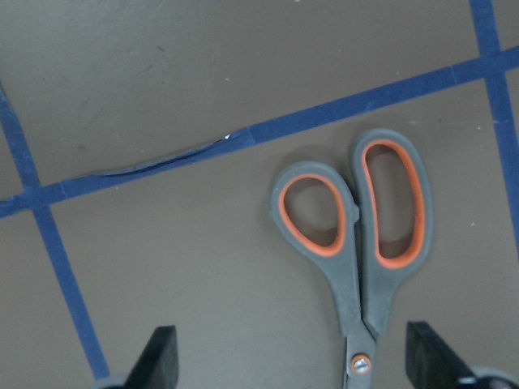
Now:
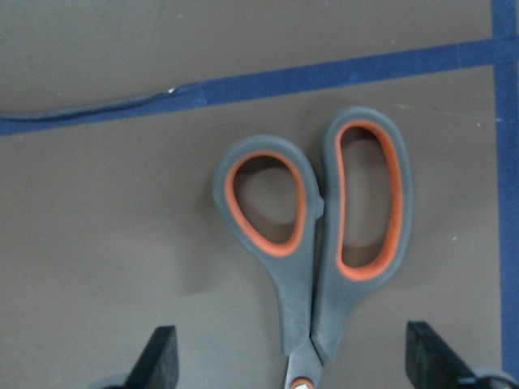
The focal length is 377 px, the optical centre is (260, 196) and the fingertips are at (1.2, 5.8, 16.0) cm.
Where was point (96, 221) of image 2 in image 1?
[180, 245]
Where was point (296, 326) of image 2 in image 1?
[350, 311]
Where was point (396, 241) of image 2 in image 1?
[423, 232]
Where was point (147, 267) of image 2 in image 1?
[224, 276]
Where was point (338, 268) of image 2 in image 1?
[377, 260]
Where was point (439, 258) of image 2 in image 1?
[461, 242]
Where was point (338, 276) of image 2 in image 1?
[378, 267]
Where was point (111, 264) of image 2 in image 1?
[195, 278]
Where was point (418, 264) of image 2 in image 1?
[444, 249]
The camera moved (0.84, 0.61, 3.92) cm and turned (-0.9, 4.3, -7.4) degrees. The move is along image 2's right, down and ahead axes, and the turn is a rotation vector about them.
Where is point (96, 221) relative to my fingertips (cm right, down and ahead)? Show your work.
Match in image 1: (180, 245)
Lens distortion: small
Without the rotation = (180, 245) rotated by (0.9, -4.3, 7.4) degrees = (145, 227)
Disparity in x = 145 - 96 = 49 px
Pixels from centre = 145 - 260 = -115 px
Depth = (focal length × move right - pixels from centre × move ahead) / disparity = (377 × 0.84 - (-115) × 3.92) / 49 = (316.68 - (-450.8)) / 49 = 767.48 / 49 = 15.7 cm
Right of the camera = (x - centre x) × depth / focal length = (96 - 260) × 15.7 / 377 = -6.8 cm
Down from the camera = (y - centre y) × depth / focal length = (221 - 196) × 15.7 / 377 = 1.0 cm
From the fingertips = (right, down, depth) - fingertips = (-6.8, 1.0, 15.7) - (1.2, 5.8, 16.0) = (-8.0, -4.8, -0.3) cm
Is that point where the fingertips would close? no
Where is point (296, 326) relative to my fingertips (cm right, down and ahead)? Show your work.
Match in image 1: (350, 311)
Lens distortion: small
Without the rotation = (350, 311) rotated by (0.9, -4.3, 7.4) degrees = (305, 312)
Disparity in y = 312 - 326 = -14 px
Pixels from centre = 312 - 196 = 116 px
Depth = (focal length × move down - pixels from centre × move ahead) / disparity = (377 × 0.61 - 116 × 3.92) / (-14) = (229.97 - 454.72) / (-14) = -224.75 / (-14) = 16.1 cm
Right of the camera = (x - centre x) × depth / focal length = (296 - 260) × 16.1 / 377 = 1.5 cm
Down from the camera = (y - centre y) × depth / focal length = (326 - 196) × 16.1 / 377 = 5.6 cm
From the fingertips = (right, down, depth) - fingertips = (1.5, 5.6, 16.1) - (1.2, 5.8, 16.0) = (0.3, -0.2, 0.1) cm
Is that point where the fingertips would close? yes
